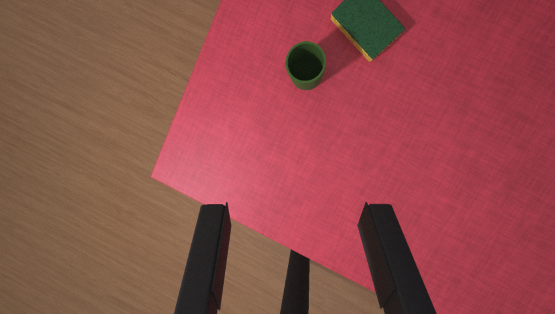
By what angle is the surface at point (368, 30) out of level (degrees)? 0
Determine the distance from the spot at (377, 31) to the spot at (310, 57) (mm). 103
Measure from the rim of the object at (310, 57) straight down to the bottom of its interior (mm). 76
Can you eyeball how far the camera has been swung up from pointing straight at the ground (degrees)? 10
